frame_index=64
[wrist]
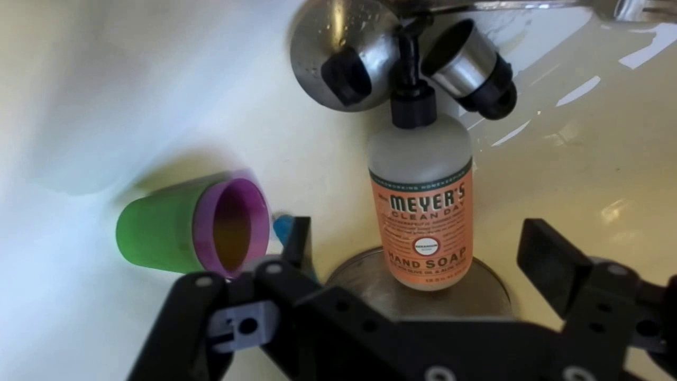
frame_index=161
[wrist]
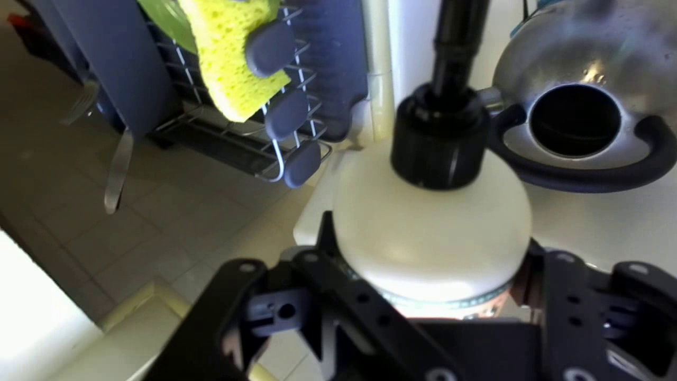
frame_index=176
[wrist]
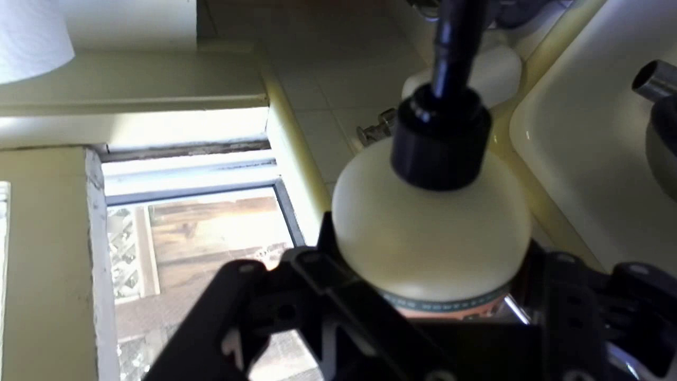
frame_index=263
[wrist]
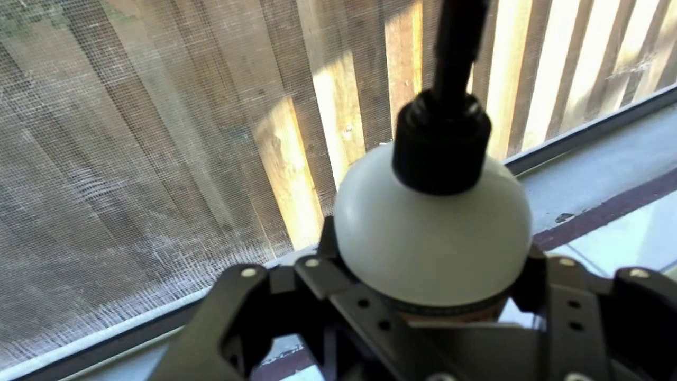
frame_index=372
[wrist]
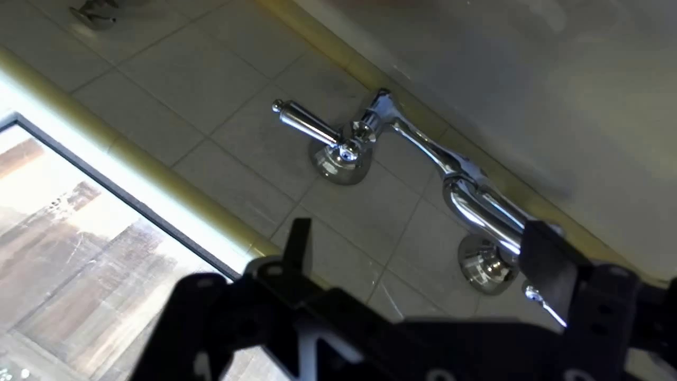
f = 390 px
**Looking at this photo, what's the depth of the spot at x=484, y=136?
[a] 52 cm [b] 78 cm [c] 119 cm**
a

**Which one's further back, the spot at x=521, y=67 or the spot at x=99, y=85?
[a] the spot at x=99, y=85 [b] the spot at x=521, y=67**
b

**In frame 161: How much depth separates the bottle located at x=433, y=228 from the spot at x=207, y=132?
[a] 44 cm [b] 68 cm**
a

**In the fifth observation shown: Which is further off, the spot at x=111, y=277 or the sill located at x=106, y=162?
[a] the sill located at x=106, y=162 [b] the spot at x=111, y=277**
b

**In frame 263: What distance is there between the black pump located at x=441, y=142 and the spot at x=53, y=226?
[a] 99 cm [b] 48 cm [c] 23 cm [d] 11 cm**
c

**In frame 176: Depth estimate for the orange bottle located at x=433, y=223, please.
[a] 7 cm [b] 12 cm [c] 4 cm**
b

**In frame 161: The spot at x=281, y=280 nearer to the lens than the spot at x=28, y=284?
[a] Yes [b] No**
a

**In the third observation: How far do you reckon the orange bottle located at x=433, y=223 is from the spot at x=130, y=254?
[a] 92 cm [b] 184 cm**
b

